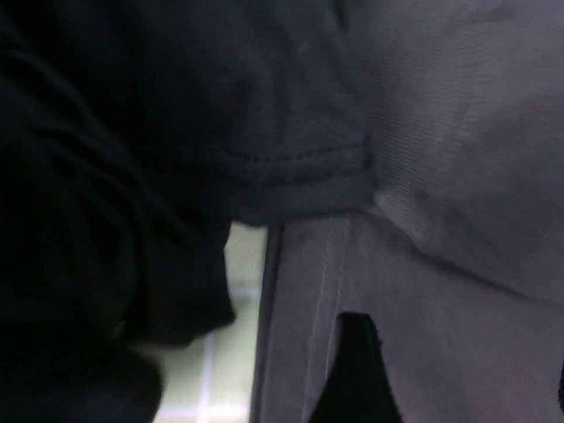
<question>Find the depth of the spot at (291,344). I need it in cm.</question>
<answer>~16.9 centimetres</answer>
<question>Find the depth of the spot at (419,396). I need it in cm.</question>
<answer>~17.6 centimetres</answer>
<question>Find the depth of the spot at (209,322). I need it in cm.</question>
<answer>~15.6 centimetres</answer>
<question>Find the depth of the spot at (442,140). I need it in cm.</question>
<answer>~16.9 centimetres</answer>
